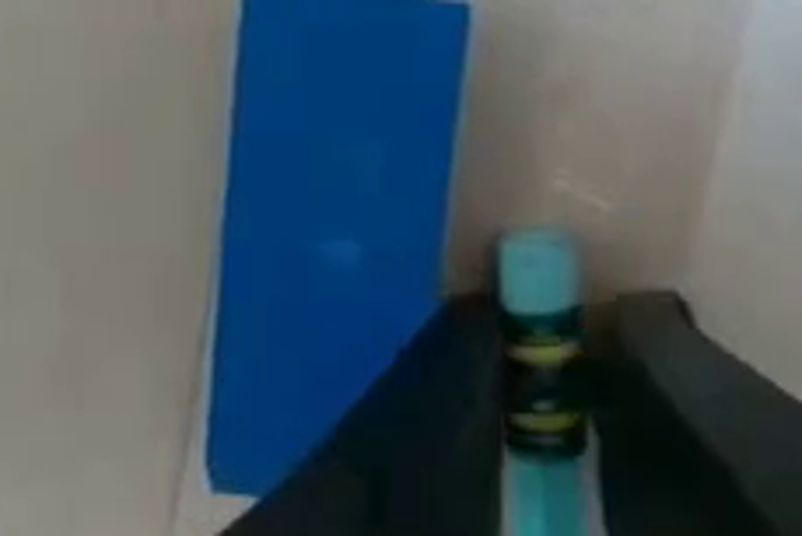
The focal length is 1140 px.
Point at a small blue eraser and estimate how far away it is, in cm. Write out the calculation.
Pixel: (355, 54)
Endpoints: (222, 232), (442, 254)
Apparent size = sqrt((442 - 222)**2 + (254 - 232)**2) = 221 px
Physical size ~ 1.6 cm
Depth = focal length * physical size / apparent size = 1140 * 1.6 / 221 = 8.3 cm
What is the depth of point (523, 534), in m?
0.093
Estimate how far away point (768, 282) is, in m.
0.093
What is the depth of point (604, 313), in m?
0.093
